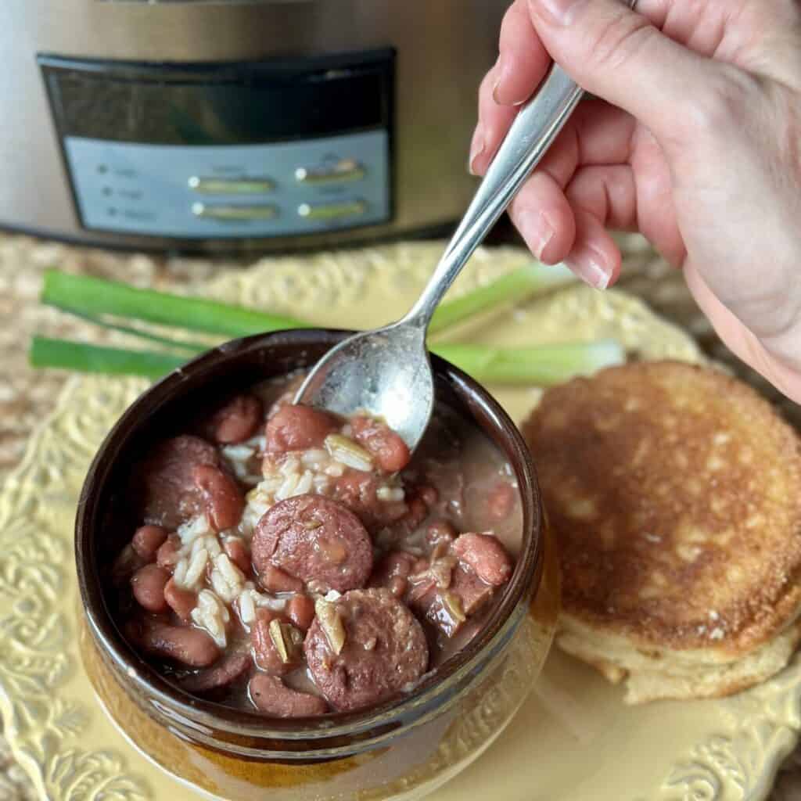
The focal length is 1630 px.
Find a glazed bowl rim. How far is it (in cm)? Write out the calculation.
Position in the image: (328, 723)
Opposite edges: (77, 578), (542, 543)
Size in the image = √((542 - 77)² + (578 - 543)²) = 466 px
True size ≈ 11.8 cm
Distance = focal length × true size / size in the image = 1630 × 11.8 / 466 = 41.3 cm
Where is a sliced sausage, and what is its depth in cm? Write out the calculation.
Position in the image: (366, 649)
Opposite edges: (321, 691), (409, 611)
Size in the image = √((409 - 321)² + (691 - 611)²) = 119 px
True size ≈ 3.0 cm
Distance = focal length × true size / size in the image = 1630 × 3.0 / 119 = 41.1 cm
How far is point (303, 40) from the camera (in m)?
0.532
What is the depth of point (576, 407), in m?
0.522
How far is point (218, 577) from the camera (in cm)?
42.4
